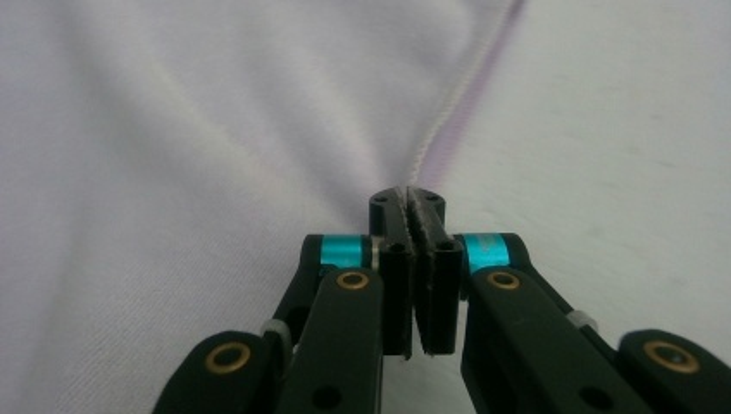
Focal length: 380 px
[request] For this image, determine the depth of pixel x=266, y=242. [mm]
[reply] approx. 126 mm
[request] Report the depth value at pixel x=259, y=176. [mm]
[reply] approx. 139 mm
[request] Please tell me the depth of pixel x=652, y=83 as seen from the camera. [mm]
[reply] approx. 158 mm
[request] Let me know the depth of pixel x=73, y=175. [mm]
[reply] approx. 142 mm
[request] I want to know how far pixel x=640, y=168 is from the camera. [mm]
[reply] approx. 138 mm
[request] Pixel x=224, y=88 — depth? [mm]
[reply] approx. 161 mm
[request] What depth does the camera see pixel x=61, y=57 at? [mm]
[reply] approx. 174 mm
